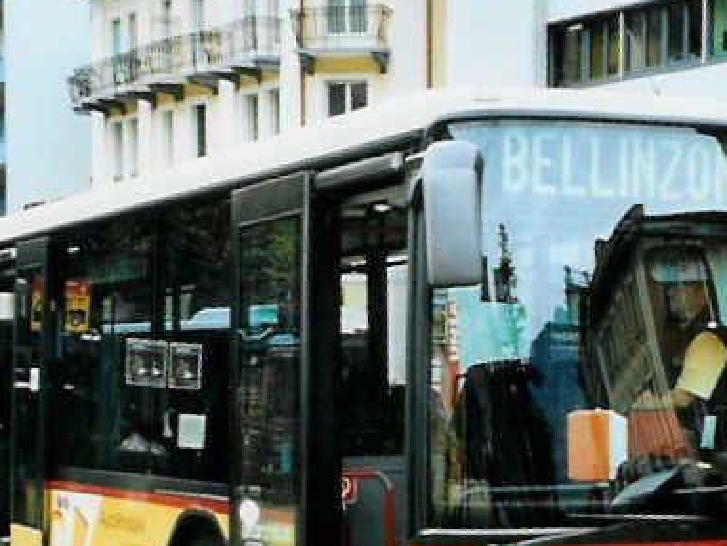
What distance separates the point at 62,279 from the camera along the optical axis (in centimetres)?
1165

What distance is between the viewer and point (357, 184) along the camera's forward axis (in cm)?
796

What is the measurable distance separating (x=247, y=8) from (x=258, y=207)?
127ft

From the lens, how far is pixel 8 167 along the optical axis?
6102 cm

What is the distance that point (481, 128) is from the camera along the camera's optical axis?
7.24 meters

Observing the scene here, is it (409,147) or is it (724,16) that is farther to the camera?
(724,16)

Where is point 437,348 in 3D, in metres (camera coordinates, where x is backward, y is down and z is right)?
(-7.12, 0.30, 0.29)

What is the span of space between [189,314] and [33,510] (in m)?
2.86

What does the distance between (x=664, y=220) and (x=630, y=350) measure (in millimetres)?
565

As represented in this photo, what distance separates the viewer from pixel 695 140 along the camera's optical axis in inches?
295

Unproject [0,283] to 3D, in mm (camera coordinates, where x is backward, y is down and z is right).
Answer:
(-13212, 78, -2620)

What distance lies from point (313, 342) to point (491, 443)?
58.4 inches

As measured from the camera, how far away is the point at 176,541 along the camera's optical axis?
9763 millimetres

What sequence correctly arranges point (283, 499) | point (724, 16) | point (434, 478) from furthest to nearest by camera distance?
point (724, 16), point (283, 499), point (434, 478)

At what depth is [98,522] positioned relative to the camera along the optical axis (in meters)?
10.8

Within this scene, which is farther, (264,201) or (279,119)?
(279,119)

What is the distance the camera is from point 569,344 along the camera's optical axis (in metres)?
7.06

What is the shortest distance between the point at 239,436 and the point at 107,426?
203cm

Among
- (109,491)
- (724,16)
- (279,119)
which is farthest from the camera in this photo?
(279,119)

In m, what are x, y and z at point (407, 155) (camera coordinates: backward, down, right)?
(-7.51, -0.48, 0.18)

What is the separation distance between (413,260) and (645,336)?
0.97 metres

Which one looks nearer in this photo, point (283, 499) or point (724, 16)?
point (283, 499)

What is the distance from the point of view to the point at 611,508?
706cm
